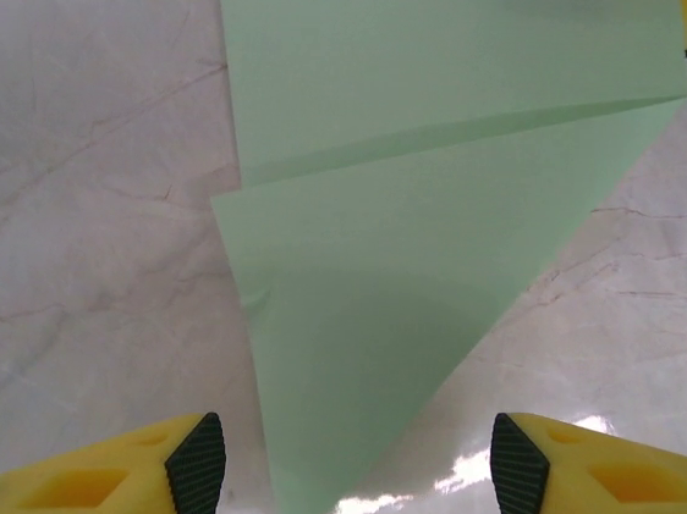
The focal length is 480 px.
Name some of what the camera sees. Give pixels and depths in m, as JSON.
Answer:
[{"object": "paper", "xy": [433, 270], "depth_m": 0.132}, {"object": "pale marbled table", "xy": [80, 208], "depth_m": 0.127}]

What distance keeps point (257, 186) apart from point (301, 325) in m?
0.04

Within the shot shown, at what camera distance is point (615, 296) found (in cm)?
13.5

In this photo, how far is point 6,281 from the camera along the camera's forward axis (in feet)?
0.41

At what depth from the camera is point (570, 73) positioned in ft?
0.44

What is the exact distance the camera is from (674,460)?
67 mm

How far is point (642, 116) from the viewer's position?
13.8 cm

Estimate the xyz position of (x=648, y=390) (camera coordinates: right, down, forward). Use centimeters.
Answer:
(8.7, 3.8, 13.5)

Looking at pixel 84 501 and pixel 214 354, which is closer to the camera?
pixel 84 501

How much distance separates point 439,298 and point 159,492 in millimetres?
87

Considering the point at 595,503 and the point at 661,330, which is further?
the point at 661,330

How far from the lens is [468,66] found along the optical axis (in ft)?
0.45

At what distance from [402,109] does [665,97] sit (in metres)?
0.08

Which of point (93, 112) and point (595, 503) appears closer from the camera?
point (595, 503)

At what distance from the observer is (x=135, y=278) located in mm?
127

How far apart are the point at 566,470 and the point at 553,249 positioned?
0.08 m

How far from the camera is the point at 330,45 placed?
135mm

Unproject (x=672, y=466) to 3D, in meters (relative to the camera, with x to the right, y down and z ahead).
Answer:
(0.046, 0.030, 0.066)
